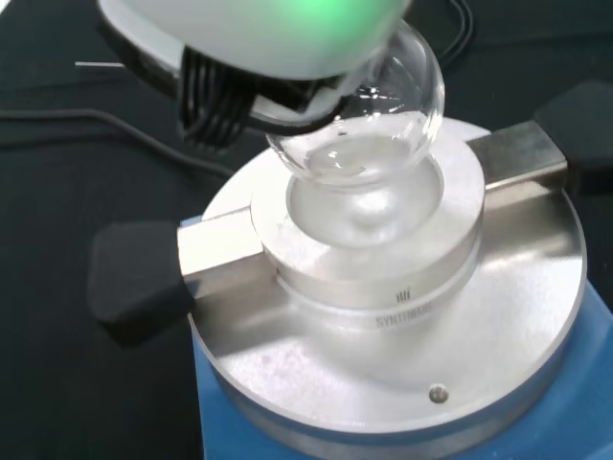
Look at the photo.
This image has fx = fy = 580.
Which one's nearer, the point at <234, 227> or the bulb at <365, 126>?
bulb at <365, 126>

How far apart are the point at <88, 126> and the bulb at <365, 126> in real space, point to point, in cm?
33.3

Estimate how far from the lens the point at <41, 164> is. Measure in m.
0.414

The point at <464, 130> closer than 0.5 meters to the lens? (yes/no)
Yes

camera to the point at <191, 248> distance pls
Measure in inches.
7.8

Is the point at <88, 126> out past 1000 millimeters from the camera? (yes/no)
No

